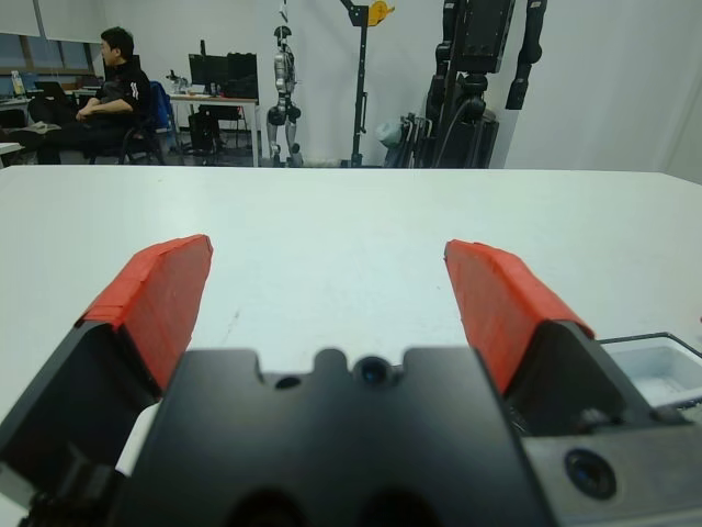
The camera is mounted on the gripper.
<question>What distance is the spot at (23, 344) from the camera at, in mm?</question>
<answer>208</answer>
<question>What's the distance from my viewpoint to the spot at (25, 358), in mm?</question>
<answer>199</answer>
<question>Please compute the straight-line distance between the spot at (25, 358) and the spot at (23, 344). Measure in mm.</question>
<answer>16</answer>
